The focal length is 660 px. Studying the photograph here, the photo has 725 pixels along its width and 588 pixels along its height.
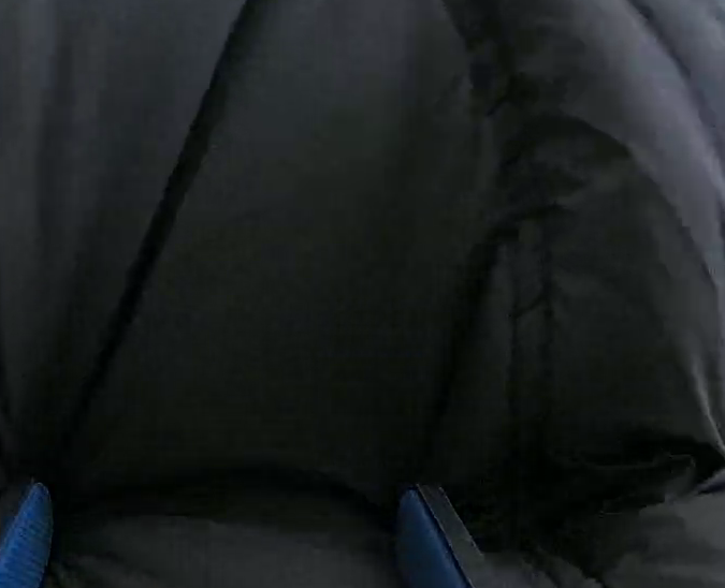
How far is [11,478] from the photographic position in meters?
0.089

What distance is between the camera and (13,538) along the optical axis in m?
0.078

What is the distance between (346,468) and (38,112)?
0.237ft

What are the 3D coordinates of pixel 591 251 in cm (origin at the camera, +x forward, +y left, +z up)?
(9.8, -3.6, 0.7)

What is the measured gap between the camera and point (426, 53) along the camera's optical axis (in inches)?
4.20

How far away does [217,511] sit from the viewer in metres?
0.098

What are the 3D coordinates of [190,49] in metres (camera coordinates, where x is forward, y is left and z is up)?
(0.097, 0.026, 0.039)

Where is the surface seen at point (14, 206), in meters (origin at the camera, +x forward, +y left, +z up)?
(0.085, 0.050, 0.013)

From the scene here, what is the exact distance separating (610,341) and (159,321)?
0.224 feet

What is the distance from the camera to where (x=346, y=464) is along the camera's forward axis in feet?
0.325

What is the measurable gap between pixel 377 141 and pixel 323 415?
0.141 ft

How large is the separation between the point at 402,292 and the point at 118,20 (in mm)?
62

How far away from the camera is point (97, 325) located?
0.091 m

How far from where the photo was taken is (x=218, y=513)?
0.098m

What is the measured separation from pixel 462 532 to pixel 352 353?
0.031 m

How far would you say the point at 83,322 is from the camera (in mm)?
91

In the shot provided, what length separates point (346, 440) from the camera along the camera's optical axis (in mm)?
99

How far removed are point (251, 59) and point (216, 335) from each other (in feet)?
0.144
